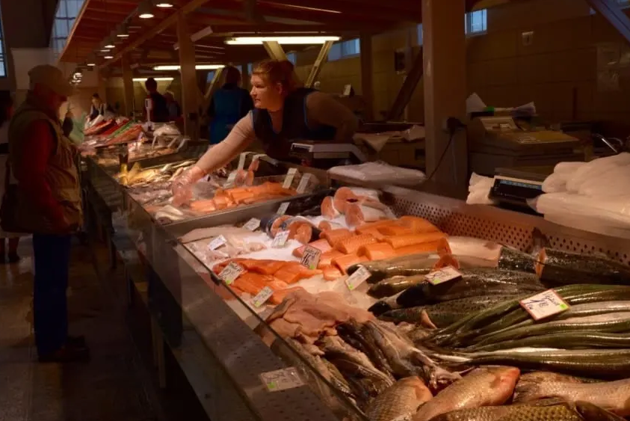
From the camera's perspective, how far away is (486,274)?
7.76 feet

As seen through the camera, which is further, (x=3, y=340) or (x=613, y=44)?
(x=613, y=44)

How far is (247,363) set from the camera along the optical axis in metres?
1.61

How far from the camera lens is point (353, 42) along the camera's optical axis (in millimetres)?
13764

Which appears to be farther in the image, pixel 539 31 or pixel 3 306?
pixel 539 31

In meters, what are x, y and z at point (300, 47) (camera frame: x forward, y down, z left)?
(12.60, -3.12, 0.27)

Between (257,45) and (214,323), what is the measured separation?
976 centimetres

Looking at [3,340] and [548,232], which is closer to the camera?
[548,232]

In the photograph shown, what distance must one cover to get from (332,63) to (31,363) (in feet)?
36.1

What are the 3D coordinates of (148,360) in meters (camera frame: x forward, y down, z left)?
(4.48, 1.01, 1.13)

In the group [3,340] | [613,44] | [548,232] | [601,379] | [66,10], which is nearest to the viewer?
[601,379]

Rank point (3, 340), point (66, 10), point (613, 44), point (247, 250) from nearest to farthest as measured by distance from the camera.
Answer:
1. point (247, 250)
2. point (3, 340)
3. point (613, 44)
4. point (66, 10)

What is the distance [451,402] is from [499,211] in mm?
1375

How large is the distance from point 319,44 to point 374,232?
29.9 feet

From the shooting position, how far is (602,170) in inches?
95.8

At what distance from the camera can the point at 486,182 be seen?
9.65 ft

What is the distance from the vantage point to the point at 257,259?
3.32 m

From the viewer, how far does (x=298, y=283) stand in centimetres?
291

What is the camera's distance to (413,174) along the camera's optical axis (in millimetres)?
3859

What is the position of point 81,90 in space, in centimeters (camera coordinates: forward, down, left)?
(2071, -376, 733)

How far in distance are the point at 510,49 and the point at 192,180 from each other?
223 inches

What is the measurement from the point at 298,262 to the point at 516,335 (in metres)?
1.47

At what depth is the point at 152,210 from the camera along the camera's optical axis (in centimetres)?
411
